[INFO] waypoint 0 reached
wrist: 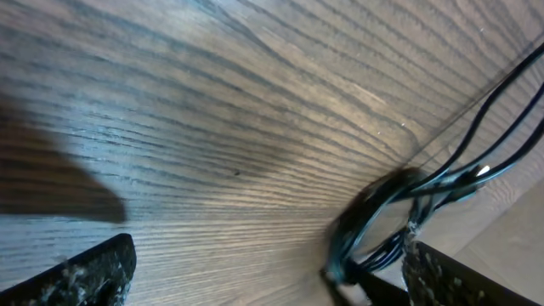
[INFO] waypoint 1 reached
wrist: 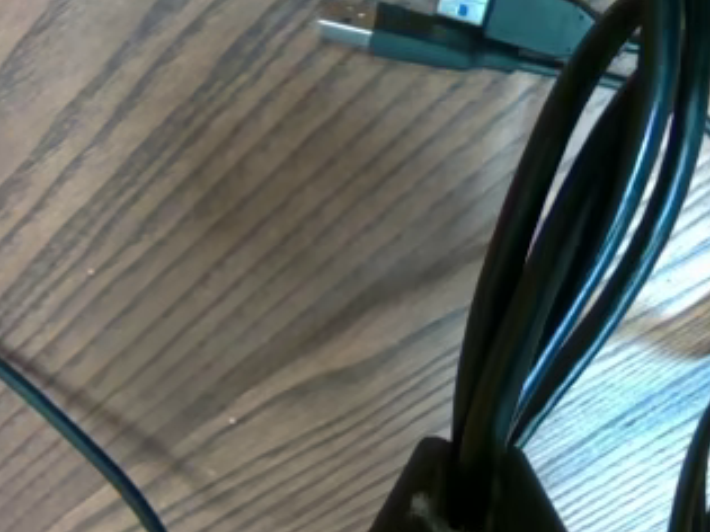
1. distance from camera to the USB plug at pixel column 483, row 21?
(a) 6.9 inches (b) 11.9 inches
(a)
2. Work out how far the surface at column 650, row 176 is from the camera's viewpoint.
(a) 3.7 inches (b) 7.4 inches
(a)
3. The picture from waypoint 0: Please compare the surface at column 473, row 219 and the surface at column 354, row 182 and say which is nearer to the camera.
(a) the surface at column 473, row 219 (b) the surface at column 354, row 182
(b)
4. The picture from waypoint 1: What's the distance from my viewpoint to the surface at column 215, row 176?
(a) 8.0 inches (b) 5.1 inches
(a)
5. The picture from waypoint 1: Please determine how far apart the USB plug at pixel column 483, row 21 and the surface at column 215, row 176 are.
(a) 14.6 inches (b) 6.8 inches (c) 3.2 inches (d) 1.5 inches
(c)
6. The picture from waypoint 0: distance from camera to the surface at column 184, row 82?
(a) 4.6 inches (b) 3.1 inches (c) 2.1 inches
(b)
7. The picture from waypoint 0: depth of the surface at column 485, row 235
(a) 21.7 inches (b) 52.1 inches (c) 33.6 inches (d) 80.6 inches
(c)
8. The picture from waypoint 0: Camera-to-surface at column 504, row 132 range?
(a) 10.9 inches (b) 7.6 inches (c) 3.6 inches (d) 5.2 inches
(a)
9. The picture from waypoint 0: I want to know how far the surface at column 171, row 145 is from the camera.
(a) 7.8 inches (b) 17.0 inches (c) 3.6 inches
(c)
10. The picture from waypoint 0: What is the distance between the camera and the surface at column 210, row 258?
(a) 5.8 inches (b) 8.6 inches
(a)
